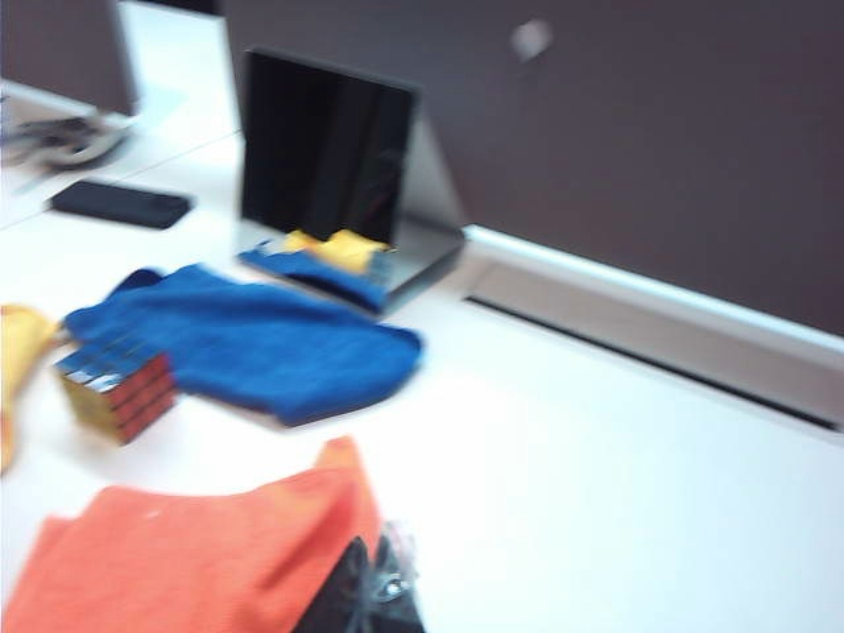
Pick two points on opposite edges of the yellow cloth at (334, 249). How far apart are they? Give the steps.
Actual span ≈ 3.8 cm
Edges: (330, 263), (340, 230)
Span in pixels = √((340 - 330)² + (263 - 230)²) = 34 px
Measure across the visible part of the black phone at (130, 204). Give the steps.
Actual span ≈ 16.4 cm
Edges: (58, 193), (183, 213)
Span in pixels = √((183 - 58)² + (213 - 193)²) = 127 px
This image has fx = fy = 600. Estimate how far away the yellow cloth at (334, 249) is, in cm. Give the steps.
Depth = focal length · actual span / span in pixels = 600 · 3.8 / 34 = 67.1 cm
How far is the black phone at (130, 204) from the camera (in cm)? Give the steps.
Depth = focal length · actual span / span in pixels = 600 · 16.4 / 127 = 77.5 cm
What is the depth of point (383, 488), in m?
0.452
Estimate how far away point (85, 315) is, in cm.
56.6
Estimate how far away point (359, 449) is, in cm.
47.1
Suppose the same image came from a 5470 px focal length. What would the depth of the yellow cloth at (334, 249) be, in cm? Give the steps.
Depth = focal length · actual span / span in pixels = 5470 · 3.8 / 34 = 611.4 cm
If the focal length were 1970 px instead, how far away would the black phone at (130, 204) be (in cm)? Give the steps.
Depth = focal length · actual span / span in pixels = 1970 · 16.4 / 127 = 254.4 cm
